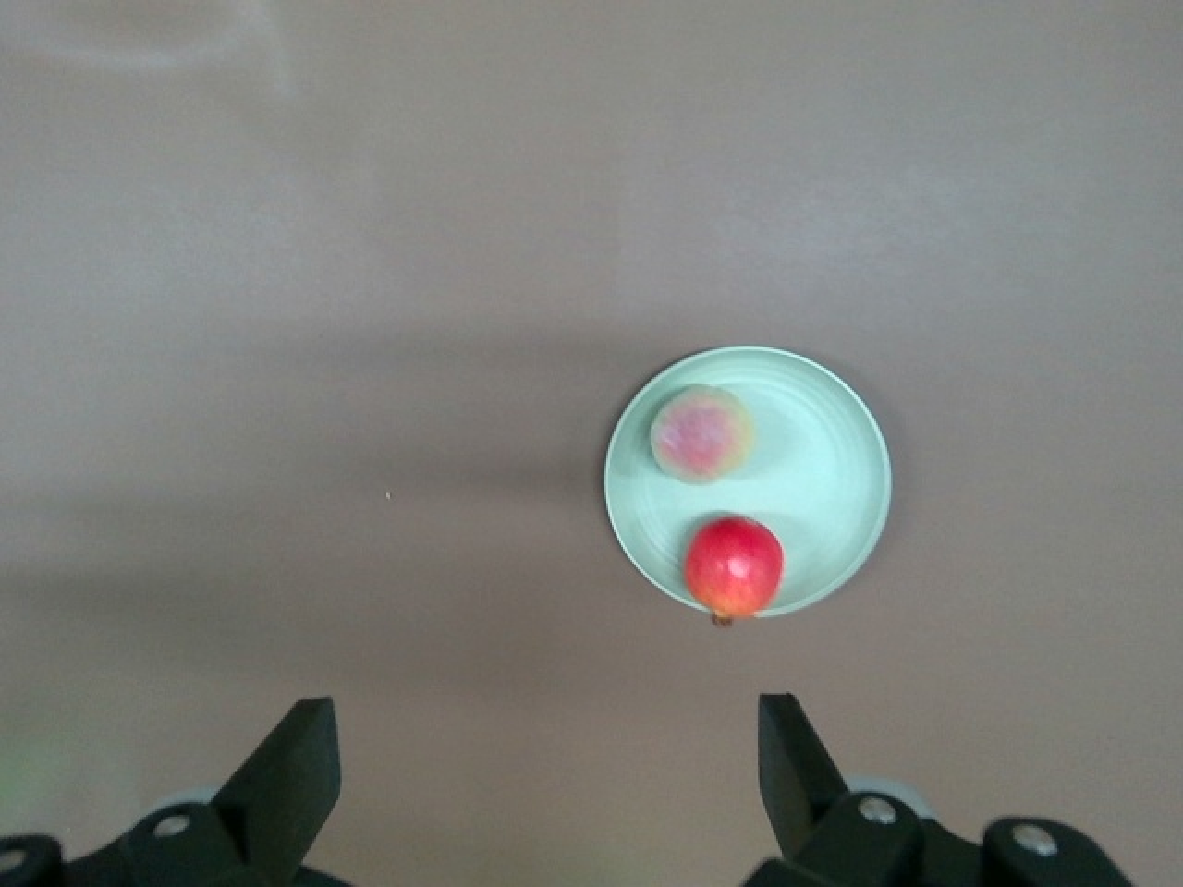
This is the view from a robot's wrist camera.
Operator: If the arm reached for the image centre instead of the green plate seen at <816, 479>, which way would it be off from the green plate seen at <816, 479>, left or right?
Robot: left
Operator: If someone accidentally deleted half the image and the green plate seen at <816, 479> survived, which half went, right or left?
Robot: left
